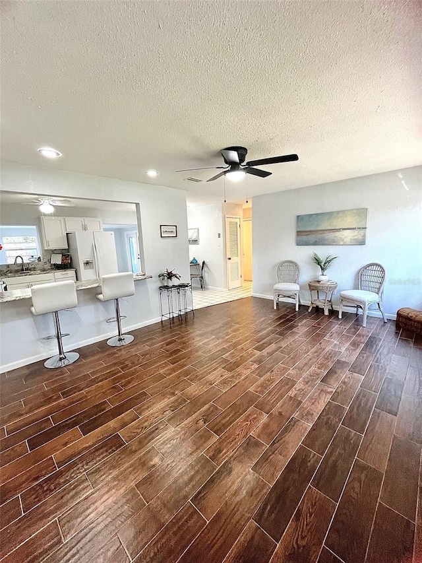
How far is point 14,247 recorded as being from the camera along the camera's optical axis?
3.98m

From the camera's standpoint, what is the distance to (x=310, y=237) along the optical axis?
494 cm

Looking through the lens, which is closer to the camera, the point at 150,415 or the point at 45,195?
the point at 150,415

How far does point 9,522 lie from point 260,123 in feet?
10.8

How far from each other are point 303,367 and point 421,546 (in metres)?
1.62

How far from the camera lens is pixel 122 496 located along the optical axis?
1.40 m

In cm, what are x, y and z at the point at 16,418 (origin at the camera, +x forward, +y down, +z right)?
(210, 123, -175)

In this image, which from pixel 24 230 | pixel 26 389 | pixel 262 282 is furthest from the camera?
pixel 262 282

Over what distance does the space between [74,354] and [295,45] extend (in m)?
3.86

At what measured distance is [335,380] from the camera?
2.46m

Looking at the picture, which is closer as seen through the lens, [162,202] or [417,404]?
[417,404]

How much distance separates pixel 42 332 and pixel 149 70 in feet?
10.7

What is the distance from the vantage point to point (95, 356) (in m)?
3.22

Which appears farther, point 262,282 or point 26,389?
point 262,282

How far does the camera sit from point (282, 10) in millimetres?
1091

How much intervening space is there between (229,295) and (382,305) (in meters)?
3.43

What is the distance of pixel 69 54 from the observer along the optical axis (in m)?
1.28

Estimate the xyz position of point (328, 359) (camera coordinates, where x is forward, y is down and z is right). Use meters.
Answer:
(2.89, 0.96, 1.44)

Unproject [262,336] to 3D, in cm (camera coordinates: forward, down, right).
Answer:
(360, 85, 79)

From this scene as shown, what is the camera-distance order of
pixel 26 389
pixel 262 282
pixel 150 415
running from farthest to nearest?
pixel 262 282 > pixel 26 389 > pixel 150 415

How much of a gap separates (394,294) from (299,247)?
1.92 metres

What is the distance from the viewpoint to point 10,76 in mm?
1412

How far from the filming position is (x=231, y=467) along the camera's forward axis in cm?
155
